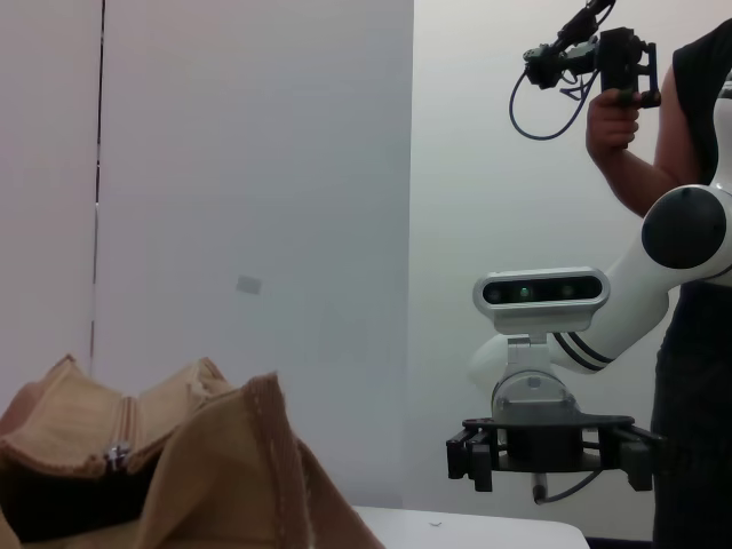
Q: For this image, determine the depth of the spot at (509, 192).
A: 71.0 inches
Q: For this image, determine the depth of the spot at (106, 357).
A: 34.1 inches
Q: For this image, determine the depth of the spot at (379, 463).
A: 32.9 inches
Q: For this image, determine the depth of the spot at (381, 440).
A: 32.9 inches
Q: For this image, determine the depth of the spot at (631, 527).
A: 72.3 inches
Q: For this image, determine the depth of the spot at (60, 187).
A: 31.6 inches
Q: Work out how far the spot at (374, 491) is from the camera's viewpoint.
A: 32.7 inches
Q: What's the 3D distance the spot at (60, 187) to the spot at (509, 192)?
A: 49.0 inches
